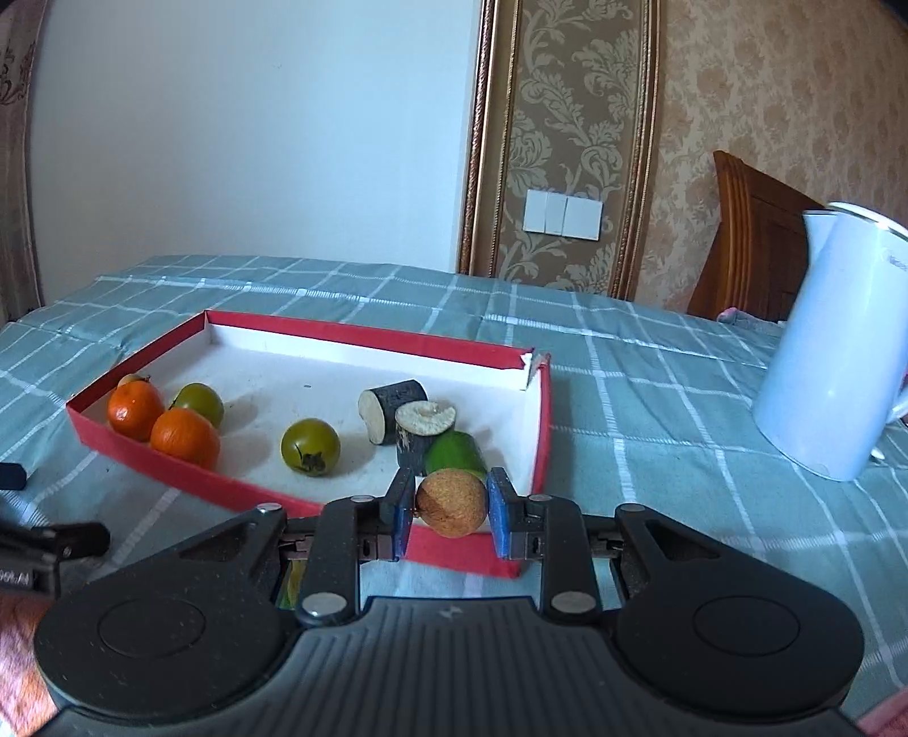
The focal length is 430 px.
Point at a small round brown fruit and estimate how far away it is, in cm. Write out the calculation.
Location: (453, 502)
Edge pixels: (449, 468), (453, 538)
Span in pixels = √((453 - 449)² + (538 - 468)²) = 70 px
Actual span ≈ 2.2 cm
Depth = focal length · actual span / span in pixels = 430 · 2.2 / 70 = 13.5 cm
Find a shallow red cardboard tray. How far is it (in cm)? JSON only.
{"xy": [188, 477], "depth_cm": 19.1}
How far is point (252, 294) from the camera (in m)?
0.507
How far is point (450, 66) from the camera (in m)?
0.720
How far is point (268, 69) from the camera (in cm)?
68.3
